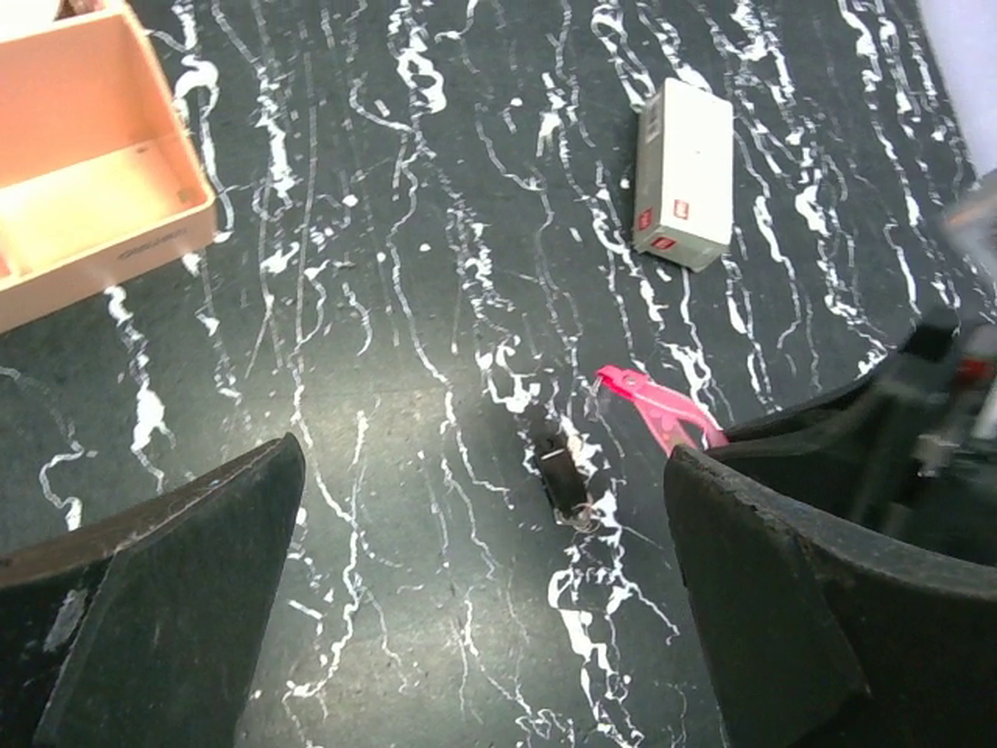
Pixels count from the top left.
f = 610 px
Looking at the white box, how wide is it? Use centimetres.

6.1

I need the length of the white box. Use centimetres.

12.0

How far off is the white box from whoever took this picture? Use centimetres.

38.2

